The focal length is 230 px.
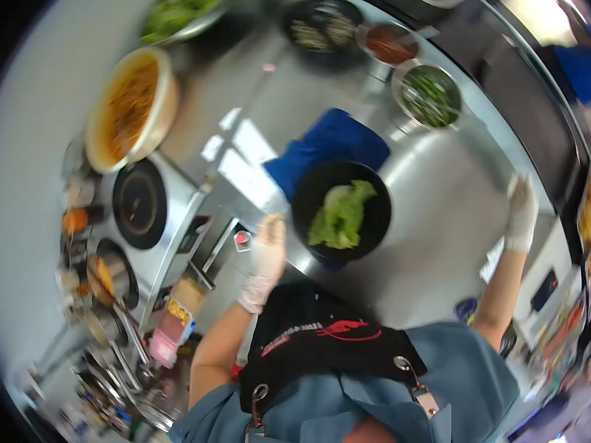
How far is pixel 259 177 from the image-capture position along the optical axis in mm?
497

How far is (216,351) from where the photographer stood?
0.33 m

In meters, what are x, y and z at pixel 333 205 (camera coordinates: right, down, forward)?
(0.073, -0.030, 0.430)

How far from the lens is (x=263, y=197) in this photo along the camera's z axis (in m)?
0.51

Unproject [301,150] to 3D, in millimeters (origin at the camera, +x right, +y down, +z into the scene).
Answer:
(12, -150, 467)

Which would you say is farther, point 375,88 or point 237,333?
point 375,88

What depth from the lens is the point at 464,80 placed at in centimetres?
32.5

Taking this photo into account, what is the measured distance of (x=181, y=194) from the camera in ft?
1.75

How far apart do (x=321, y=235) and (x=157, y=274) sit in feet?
1.68

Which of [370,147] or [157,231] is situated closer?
[370,147]

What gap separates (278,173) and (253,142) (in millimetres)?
96

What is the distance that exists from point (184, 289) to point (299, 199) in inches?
34.46

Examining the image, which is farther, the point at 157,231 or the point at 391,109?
the point at 157,231

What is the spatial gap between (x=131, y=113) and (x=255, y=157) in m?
0.44

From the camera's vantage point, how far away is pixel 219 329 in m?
0.35

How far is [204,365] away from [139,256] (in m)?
0.47

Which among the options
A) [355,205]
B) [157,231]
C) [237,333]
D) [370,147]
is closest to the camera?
[237,333]

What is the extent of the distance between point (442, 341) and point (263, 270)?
0.30 metres

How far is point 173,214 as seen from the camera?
0.55 metres

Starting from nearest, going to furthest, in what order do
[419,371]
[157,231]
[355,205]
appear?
[419,371]
[355,205]
[157,231]

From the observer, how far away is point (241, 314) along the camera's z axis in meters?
0.36

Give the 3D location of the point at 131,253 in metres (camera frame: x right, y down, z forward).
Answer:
(-0.543, 0.096, 0.598)

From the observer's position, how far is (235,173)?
1.666 ft
